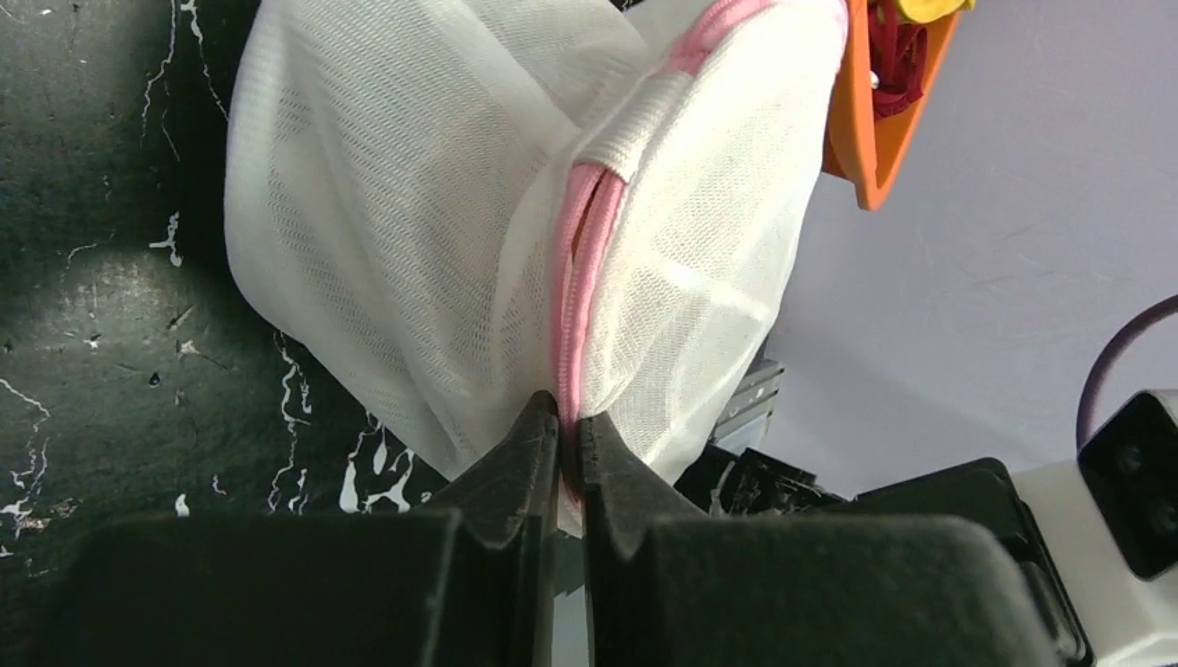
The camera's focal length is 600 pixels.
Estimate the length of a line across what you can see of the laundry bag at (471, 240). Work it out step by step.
Physical size ~ 15.5 cm
Edge pixels: (227, 240), (798, 240)
Apparent size = 798 - 227 = 571 px
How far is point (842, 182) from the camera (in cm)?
64.8
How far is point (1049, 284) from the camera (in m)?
0.558
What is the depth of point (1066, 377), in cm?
56.0
